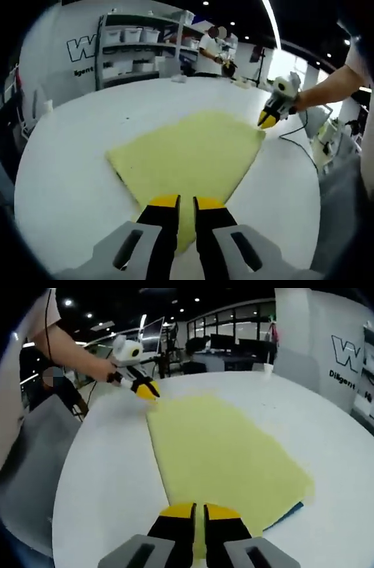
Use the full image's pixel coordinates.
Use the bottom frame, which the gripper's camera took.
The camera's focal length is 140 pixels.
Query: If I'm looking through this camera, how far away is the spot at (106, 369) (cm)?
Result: 30.3 cm
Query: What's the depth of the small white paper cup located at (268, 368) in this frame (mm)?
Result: 739 mm
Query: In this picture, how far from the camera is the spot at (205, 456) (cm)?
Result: 22.1 cm
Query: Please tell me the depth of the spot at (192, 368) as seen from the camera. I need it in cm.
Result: 266.1 cm
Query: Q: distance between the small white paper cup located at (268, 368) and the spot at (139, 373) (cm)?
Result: 80.4 cm
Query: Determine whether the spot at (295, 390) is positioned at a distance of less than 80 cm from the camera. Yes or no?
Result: yes
